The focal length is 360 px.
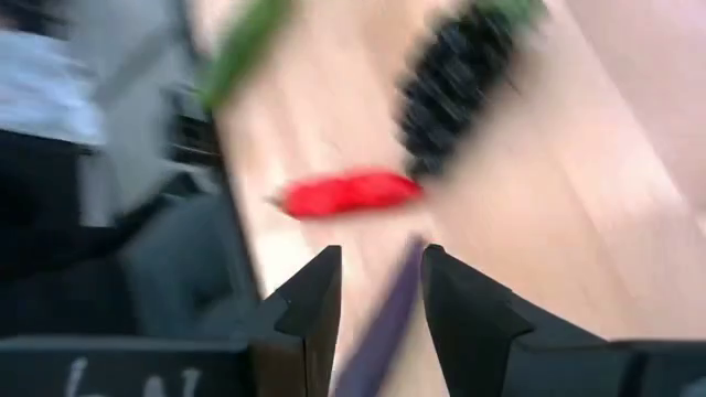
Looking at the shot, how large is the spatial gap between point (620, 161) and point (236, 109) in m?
0.354

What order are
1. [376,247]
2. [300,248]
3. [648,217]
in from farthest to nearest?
[300,248] → [376,247] → [648,217]

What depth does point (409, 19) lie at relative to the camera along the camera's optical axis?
302 millimetres

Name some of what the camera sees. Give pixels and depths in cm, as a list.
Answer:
- eggplant (385, 320): 27.1 cm
- chili (348, 193): 28.6 cm

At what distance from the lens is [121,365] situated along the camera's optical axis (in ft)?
0.109

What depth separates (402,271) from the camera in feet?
0.924

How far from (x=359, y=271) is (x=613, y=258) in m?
0.182

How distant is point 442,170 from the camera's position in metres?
0.277

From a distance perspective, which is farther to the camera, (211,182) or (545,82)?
(211,182)

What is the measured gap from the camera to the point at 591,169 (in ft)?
0.753

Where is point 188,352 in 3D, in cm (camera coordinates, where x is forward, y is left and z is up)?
(3.3, 1.5, -1.4)

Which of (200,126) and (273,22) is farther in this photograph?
(200,126)

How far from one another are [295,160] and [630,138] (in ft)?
0.869

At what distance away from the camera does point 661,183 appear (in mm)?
212

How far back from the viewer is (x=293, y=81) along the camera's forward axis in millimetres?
359

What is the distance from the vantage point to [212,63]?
1.279 feet

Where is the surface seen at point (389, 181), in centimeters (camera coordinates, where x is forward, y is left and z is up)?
(27.0, -2.8, 1.3)

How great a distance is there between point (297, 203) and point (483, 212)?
154 mm
